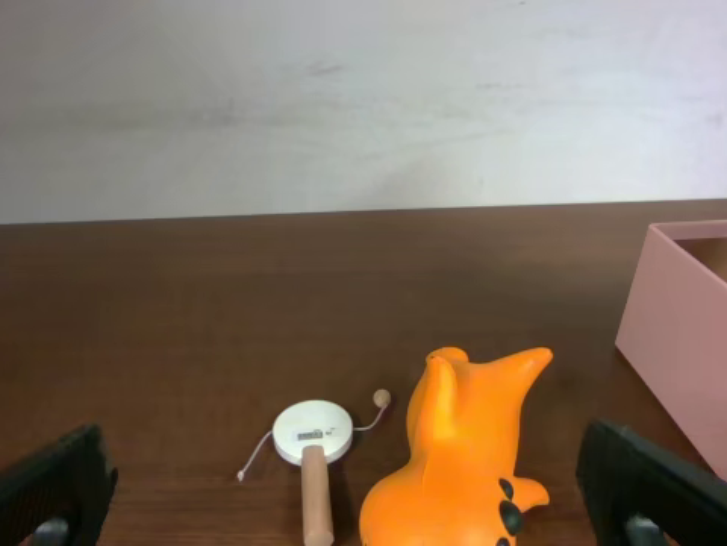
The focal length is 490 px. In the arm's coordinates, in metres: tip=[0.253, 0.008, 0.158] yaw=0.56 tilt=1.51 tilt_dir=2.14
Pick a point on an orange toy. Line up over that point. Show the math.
Orange toy: at (455, 499)
Where the gripper would land: below the picture
Error right in the picture ≈ 0.041 m
Error up in the picture ≈ 0.067 m
Picture right, in the arm's axes = (cos(yaw), sin(yaw)) = (cos(0.56), sin(0.56)) = (0.847, 0.531)
Picture up, in the arm's axes = (-sin(yaw), cos(yaw)) = (-0.531, 0.847)
Move = error right × picture right + error up × picture up = 0.041 × (0.847, 0.531) + 0.067 × (-0.531, 0.847) = (-0.001, 0.079) m
New position = tip + move = (0.253, 0.008) + (-0.001, 0.079) = (0.252, 0.087) m
Length of the move = √((-0.001)² + 0.079²) = 0.079 m
Lined up already (within 0.02 m)? 0.079 ≥ 0.02, so no
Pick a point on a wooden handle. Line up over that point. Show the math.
Wooden handle: at (315, 499)
Where the gripper would land: below the picture
Error right in the picture ≈ -0.024 m
Error up in the picture ≈ 0.100 m
Picture right, in the arm's axes = (cos(yaw), sin(yaw)) = (cos(0.56), sin(0.56)) = (0.847, 0.531)
Picture up, in the arm's axes = (-sin(yaw), cos(yaw)) = (-0.531, 0.847)
Move = error right × picture right + error up × picture up = -0.024 × (0.847, 0.531) + 0.100 × (-0.531, 0.847) = (-0.073, 0.072) m
New position = tip + move = (0.253, 0.008) + (-0.073, 0.072) = (0.180, 0.080) m
Length of the move = √((-0.073)² + 0.072²) = 0.103 m
Lined up already (within 0.02 m)? 0.103 ≥ 0.02, so no
